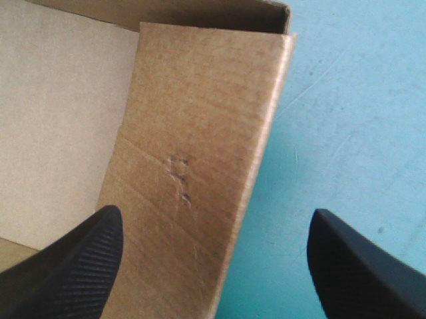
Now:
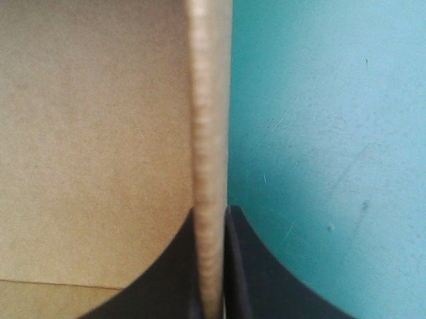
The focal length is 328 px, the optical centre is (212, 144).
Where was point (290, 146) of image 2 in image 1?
[342, 108]
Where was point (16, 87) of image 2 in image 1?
out of view
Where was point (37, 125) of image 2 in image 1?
out of view
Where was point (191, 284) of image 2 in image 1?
on the gripper
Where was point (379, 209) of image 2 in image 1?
out of view
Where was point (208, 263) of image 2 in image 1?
moved
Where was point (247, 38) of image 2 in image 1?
out of view
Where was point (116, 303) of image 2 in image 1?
on the gripper
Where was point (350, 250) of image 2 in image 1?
[406, 262]
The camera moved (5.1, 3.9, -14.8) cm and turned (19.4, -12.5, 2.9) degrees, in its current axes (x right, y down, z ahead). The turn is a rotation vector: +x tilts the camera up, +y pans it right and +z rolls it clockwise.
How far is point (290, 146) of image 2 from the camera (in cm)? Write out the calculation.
Same point in image 1: (342, 108)
Lens distortion: small
Corrected for the turn = (342, 108) rotated by (-19.4, 12.5, -2.9) degrees = (439, 214)
Parallax in x = 439 - 290 = 149 px
Pixels from centre = 439 - 212 = 227 px
Depth = (focal length * move right - pixels from centre * move ahead) / parallax = (328 * 5.1 - 227 * (-14.8)) / 149 = (1672.8 - (-3359.6)) / 149 = 5032.4 / 149 = 33.8 cm
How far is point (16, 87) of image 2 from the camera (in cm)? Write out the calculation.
Same point in image 1: out of view, so can't triangulate
Estimated depth ≈ 17.8 cm
